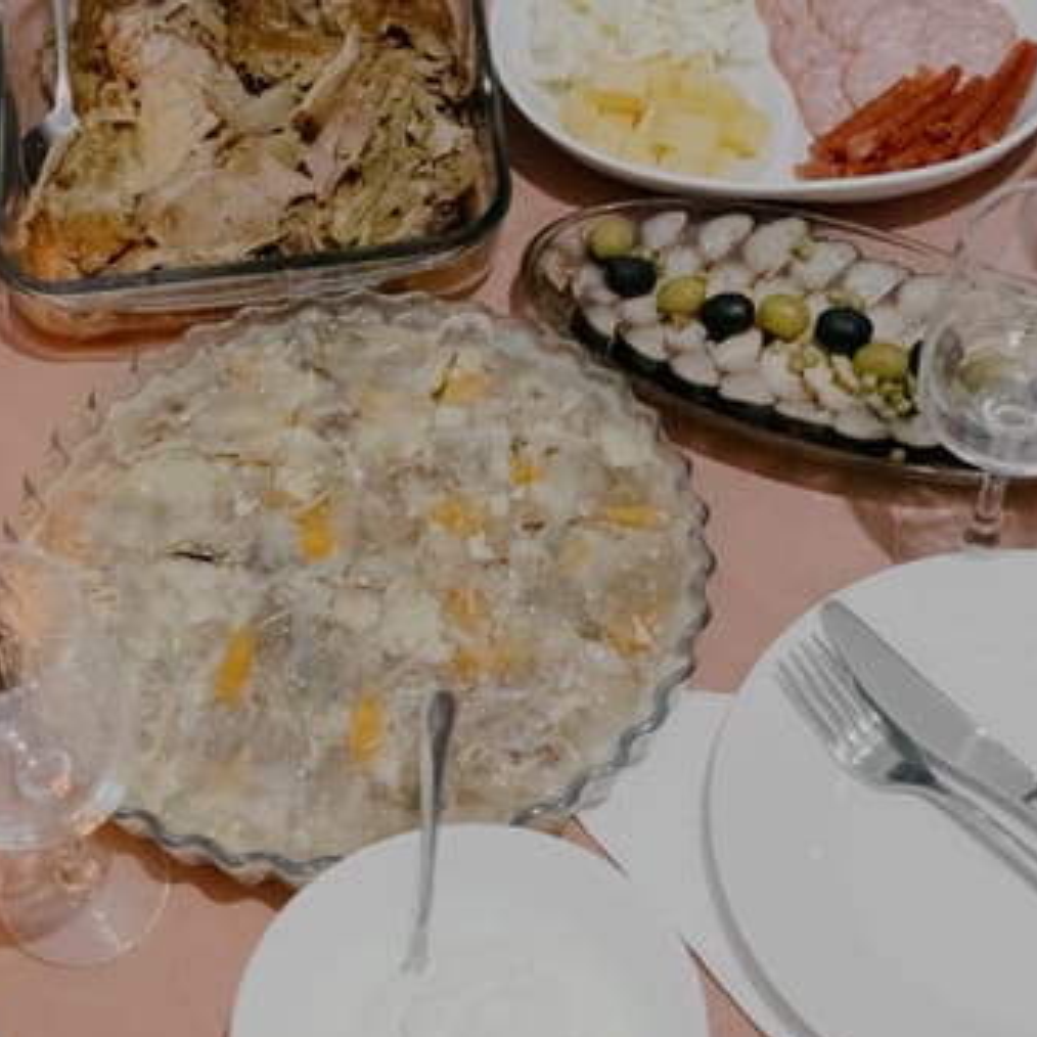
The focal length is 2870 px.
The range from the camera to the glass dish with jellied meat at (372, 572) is 113.5 centimetres.
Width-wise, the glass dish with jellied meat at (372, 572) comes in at 27.5 centimetres.
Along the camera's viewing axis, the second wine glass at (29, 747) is 106.9 centimetres out.
